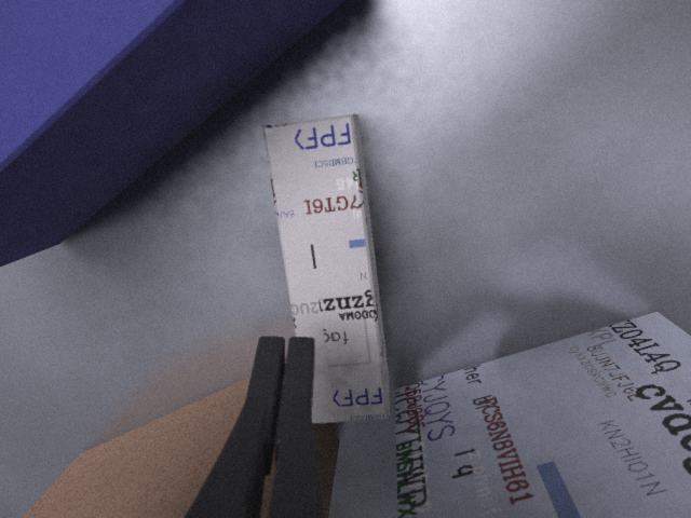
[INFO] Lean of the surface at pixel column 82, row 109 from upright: 0°
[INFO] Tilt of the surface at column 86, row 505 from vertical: 0°
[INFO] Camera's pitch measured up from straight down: 15°
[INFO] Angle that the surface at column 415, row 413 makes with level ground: 90°
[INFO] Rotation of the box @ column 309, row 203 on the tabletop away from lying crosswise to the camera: 83°
